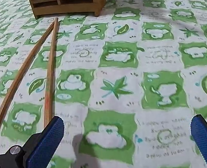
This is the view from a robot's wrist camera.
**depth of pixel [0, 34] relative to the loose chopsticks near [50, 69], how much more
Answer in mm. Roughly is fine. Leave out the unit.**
94

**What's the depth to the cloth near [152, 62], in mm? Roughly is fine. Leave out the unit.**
164

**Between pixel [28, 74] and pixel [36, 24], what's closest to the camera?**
pixel [28, 74]

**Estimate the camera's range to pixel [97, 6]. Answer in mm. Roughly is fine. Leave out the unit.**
238

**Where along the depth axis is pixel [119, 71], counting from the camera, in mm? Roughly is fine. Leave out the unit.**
164

